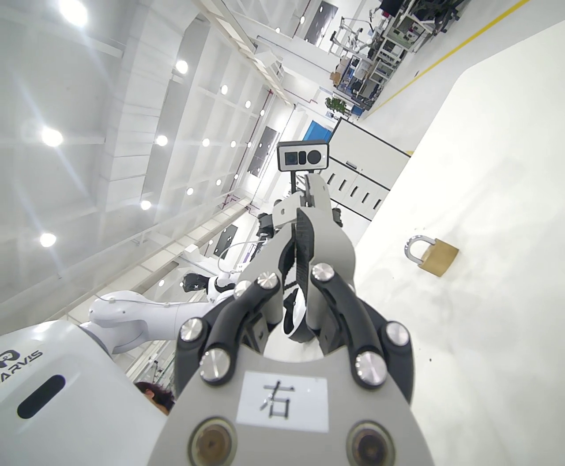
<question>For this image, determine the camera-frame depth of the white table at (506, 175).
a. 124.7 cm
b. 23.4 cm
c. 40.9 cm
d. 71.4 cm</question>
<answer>b</answer>
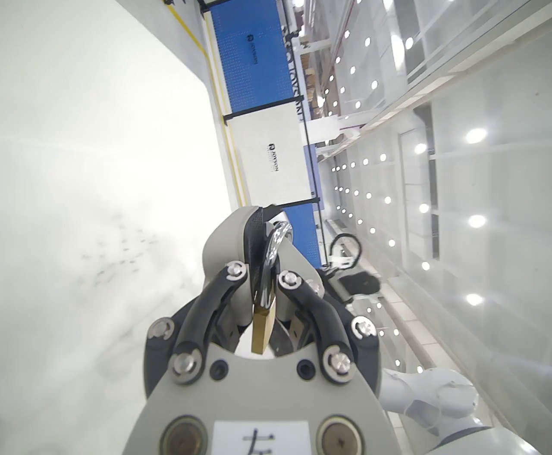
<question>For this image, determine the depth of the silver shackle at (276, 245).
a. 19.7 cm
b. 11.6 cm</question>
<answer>b</answer>
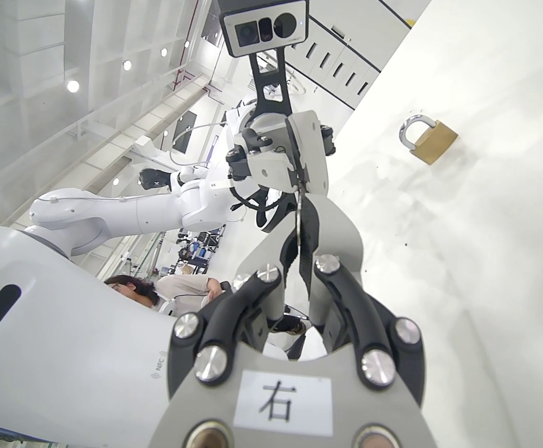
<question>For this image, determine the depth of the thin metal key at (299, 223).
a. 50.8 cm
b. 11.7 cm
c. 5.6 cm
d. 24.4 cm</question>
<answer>b</answer>
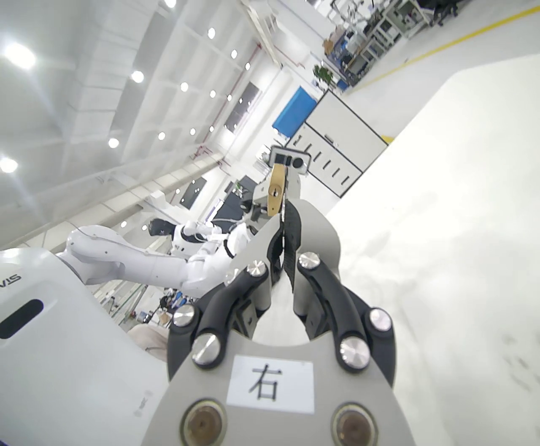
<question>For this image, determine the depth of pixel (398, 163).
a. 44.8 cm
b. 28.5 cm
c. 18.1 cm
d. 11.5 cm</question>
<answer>a</answer>
